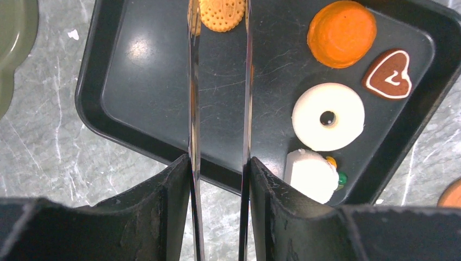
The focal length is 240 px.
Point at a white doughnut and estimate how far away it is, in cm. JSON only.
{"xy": [330, 97], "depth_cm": 22.3}
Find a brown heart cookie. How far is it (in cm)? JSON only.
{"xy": [386, 81], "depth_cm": 23.0}
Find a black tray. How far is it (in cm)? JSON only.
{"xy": [131, 92], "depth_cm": 26.9}
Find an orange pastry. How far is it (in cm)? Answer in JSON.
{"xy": [341, 35], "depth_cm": 21.1}
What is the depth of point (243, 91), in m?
0.256
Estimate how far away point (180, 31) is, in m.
0.247
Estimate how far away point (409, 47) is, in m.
0.229
